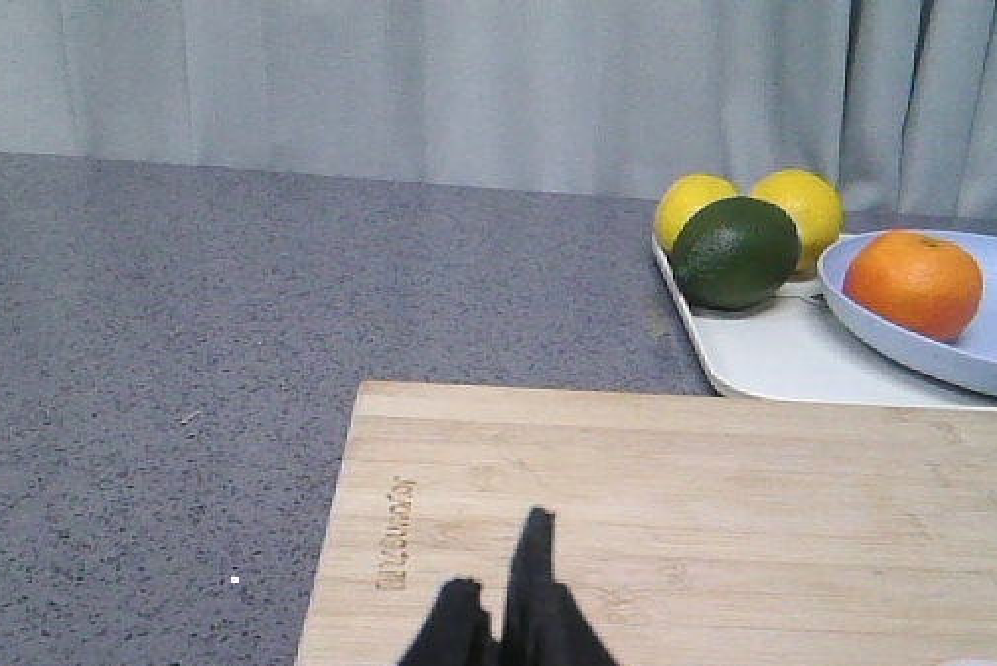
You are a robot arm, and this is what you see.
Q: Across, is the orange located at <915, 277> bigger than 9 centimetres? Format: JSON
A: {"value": false}
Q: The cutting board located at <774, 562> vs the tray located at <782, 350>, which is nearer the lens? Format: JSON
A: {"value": "cutting board"}
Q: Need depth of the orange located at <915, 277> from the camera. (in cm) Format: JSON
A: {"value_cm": 54.0}
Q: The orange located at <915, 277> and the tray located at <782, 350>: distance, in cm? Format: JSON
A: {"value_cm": 8.0}
